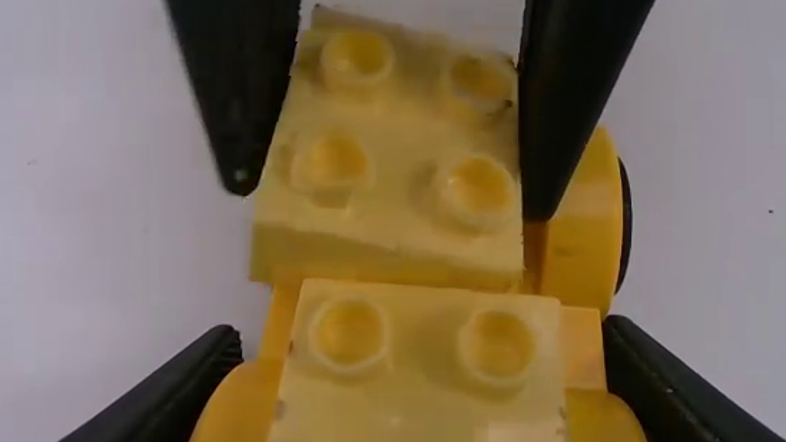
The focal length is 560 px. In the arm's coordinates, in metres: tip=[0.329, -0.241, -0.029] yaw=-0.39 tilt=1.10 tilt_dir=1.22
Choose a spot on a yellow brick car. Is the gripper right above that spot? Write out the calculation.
Yellow brick car: pixel (424, 366)
Going straight down, the gripper lands at: (417, 352)
Error right in the picture ≈ 0.003 m
Error up in the picture ≈ -0.011 m
Picture right, in the arm's axes = (cos(yaw), sin(yaw)) = (cos(-0.39), sin(-0.39)) = (0.925, -0.380)
Picture up, in the arm's axes = (-sin(yaw), cos(yaw)) = (0.380, 0.925)
Move = error right · picture right + error up · picture up = 0.003 · (0.925, -0.380) + (-0.011) · (0.380, 0.925) = (-0.001, -0.011) m
Goal = tip + move = (0.329, -0.241) + (-0.001, -0.011) = (0.328, -0.252) m
Length of the move = √((-0.001)² + (-0.011)²) = 0.011 m
Lined up (within 0.02 m)? 0.011 < 0.02, so yes
